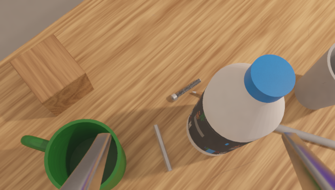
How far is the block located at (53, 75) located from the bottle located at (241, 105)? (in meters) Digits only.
0.195
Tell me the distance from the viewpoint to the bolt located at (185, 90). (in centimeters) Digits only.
34.4
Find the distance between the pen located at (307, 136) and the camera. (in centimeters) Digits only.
33.6
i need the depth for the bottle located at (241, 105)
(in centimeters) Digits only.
20.1
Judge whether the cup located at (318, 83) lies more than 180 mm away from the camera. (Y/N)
Y
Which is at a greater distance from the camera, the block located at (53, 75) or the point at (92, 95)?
point at (92, 95)
